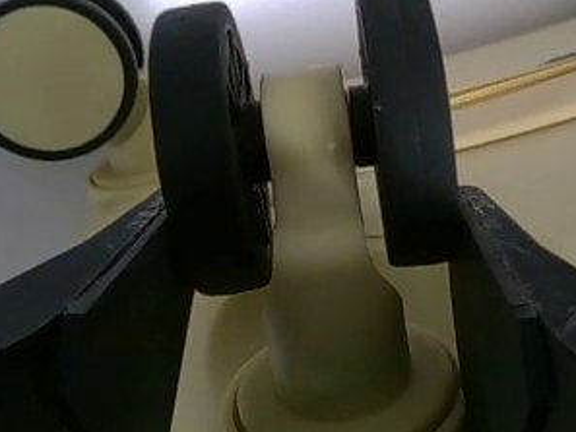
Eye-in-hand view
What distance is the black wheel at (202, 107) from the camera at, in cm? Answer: 11.8
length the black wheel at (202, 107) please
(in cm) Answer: 4.8
